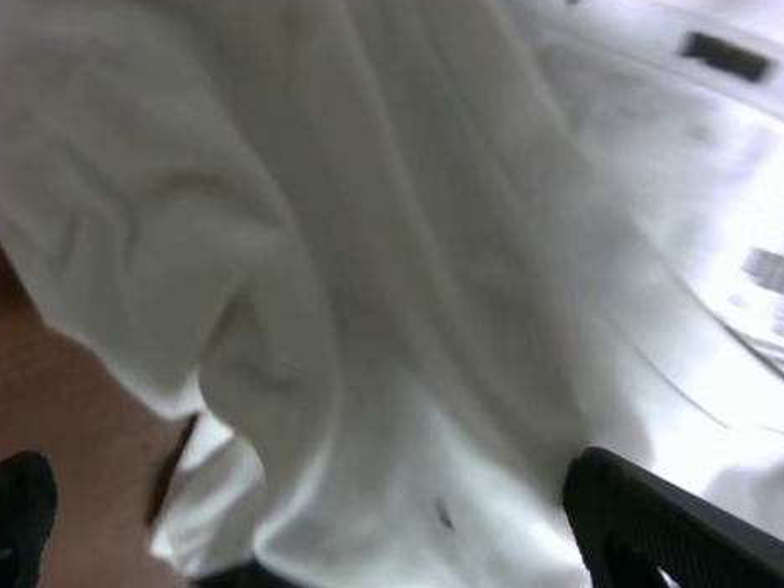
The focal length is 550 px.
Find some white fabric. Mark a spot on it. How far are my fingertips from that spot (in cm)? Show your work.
Where the fingertips would meet: at (307, 479), depth: about 9.5 cm
White fabric: at (363, 192), depth: about 12.9 cm
Forward = object depth - fingertip depth = 12.9 - 9.5 = 3.4 cm
Right of the fingertips: about 1.3 cm
Down from the fingertips: about -5.6 cm
Distance = sqrt(forward^2 + right^2 + down^2) = sqrt(3.4^2 + 1.3^2 + (-5.6)^2) = 6.7 cm
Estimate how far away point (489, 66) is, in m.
0.126
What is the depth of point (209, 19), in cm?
12.1
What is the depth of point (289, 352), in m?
0.135
